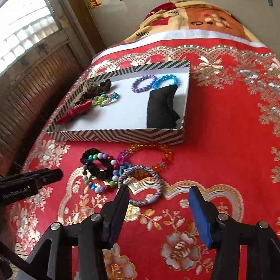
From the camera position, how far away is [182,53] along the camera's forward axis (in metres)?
0.365

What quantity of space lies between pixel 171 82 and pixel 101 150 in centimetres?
21.4

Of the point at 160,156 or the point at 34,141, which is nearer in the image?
the point at 160,156

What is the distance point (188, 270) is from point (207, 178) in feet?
0.384

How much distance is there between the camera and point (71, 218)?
7.52 inches

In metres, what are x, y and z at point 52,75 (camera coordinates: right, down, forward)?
(-0.438, -0.325, 0.562)

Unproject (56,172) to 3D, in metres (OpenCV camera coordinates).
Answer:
(-0.126, 0.045, 0.184)

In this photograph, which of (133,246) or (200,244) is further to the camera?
(133,246)

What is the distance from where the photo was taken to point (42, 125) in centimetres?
54.5

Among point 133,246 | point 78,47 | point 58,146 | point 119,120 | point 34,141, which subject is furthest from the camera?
point 78,47

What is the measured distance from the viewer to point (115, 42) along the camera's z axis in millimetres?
773

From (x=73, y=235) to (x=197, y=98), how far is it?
276mm

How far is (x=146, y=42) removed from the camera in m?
0.440

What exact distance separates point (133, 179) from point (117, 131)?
75 mm

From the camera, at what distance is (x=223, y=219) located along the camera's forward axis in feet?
0.205

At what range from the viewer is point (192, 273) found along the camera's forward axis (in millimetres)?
97

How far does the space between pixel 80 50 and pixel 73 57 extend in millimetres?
74

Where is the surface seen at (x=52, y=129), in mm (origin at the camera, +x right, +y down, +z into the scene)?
(-234, -33, 330)

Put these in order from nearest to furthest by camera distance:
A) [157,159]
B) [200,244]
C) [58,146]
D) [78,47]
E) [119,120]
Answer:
1. [200,244]
2. [157,159]
3. [119,120]
4. [58,146]
5. [78,47]

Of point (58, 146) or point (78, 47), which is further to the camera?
point (78, 47)

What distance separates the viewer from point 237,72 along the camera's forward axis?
271 mm

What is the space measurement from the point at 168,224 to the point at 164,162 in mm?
83

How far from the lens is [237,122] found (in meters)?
0.192
